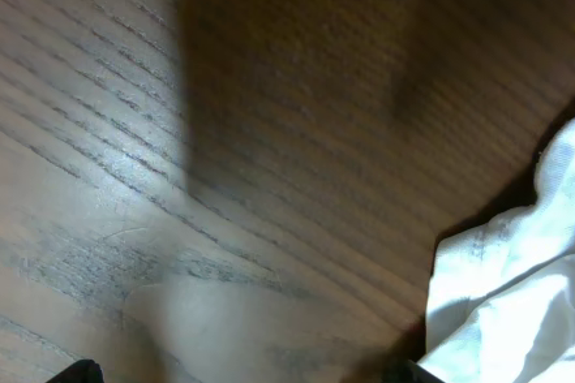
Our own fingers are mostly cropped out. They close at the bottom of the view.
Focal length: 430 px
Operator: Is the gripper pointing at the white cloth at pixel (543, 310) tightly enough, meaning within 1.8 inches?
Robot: No.
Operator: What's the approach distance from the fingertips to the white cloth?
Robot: About 1.9 inches.
